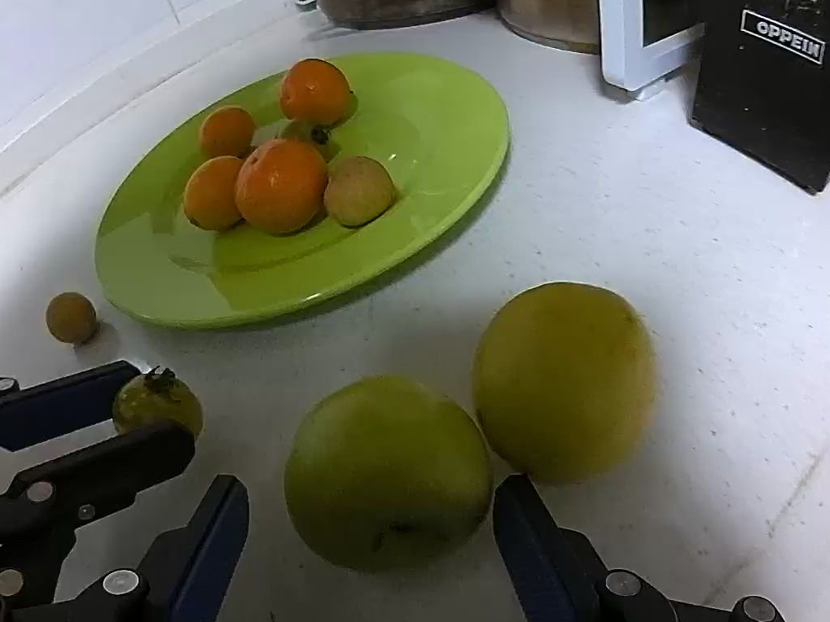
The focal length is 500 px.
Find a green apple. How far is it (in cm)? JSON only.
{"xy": [388, 473], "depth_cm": 10.0}
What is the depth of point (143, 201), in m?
0.258
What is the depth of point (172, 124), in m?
0.353
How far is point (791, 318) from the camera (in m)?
0.135
